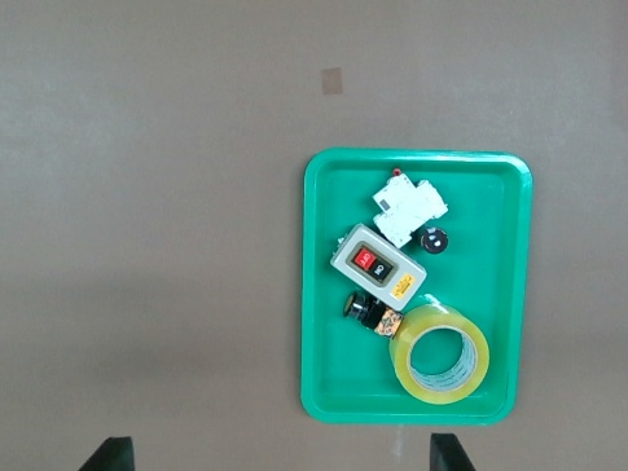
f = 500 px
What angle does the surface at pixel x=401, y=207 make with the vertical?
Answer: 81°
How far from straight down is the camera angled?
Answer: 5°
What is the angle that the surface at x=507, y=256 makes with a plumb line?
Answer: 32°
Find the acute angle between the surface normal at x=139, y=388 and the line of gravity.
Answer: 0°
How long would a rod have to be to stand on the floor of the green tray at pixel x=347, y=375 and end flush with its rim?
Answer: 2.8 cm
